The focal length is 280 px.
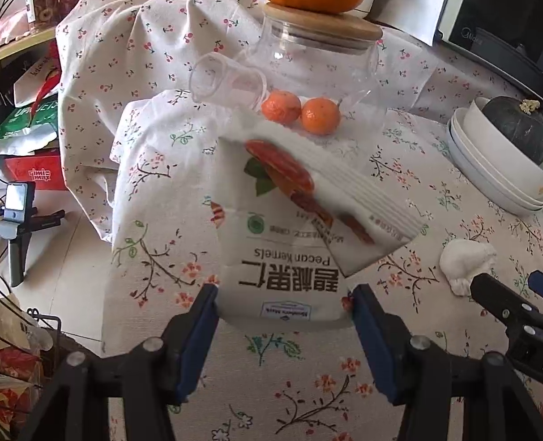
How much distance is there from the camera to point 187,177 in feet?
0.659

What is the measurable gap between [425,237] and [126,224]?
226mm

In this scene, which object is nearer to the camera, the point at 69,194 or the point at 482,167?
the point at 482,167

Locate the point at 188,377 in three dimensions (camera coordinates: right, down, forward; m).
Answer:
(-0.025, 0.046, 0.069)

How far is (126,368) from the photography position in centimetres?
6.1

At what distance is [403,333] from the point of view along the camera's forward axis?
0.077 meters

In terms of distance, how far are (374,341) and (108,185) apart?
49.2cm

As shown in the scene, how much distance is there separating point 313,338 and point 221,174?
10.3 centimetres

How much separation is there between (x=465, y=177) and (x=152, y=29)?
16.58 inches

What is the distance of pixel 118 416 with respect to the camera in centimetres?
9.9

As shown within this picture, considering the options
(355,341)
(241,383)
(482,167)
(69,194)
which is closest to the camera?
(241,383)

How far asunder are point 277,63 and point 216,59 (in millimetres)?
44

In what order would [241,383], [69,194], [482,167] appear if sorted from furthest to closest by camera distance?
1. [69,194]
2. [482,167]
3. [241,383]

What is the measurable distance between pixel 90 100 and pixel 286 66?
0.313 m

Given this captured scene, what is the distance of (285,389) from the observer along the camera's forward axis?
0.405ft

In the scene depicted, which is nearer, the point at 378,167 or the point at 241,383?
the point at 241,383

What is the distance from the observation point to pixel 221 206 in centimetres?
9.7

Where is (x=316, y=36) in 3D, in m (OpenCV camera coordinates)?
(0.025, -0.110, 0.136)

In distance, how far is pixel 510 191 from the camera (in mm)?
208

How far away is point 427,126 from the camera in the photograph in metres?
0.318

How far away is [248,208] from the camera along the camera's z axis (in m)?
0.098

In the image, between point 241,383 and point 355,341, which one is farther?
point 355,341

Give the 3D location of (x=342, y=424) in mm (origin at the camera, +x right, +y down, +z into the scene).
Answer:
(36, 108, 113)
